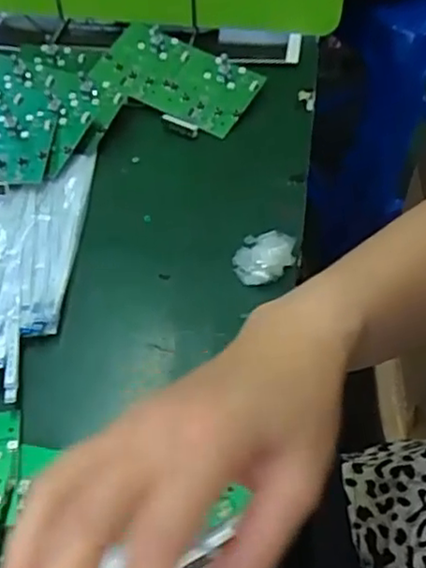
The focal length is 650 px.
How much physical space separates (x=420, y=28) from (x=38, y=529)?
43.14 inches

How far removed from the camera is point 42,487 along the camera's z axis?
0.216 meters

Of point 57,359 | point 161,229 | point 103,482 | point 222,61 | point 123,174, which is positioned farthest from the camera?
point 222,61

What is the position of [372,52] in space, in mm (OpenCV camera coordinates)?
(281, -410, 1163)

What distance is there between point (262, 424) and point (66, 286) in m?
0.290

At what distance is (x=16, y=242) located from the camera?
0.496m

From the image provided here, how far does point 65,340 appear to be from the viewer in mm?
444

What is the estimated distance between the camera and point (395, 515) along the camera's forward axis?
0.430 metres

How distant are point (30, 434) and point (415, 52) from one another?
100.5cm

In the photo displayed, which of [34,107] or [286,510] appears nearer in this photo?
[286,510]

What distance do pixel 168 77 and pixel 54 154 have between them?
0.451ft

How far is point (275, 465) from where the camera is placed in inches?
8.72

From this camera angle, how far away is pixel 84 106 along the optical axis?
58.6 centimetres

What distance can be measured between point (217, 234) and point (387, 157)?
2.972 feet

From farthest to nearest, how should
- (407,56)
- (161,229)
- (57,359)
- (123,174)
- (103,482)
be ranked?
1. (407,56)
2. (123,174)
3. (161,229)
4. (57,359)
5. (103,482)

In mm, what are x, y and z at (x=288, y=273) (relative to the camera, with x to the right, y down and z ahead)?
(55, -8, 476)

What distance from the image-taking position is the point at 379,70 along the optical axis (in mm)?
1198

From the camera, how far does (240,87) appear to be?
0.603 metres

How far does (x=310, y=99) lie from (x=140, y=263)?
9.50 inches

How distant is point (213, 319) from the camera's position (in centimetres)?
45.4

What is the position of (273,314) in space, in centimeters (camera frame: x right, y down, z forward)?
(2.6, 1.3, 27.8)

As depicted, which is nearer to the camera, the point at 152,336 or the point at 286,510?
the point at 286,510
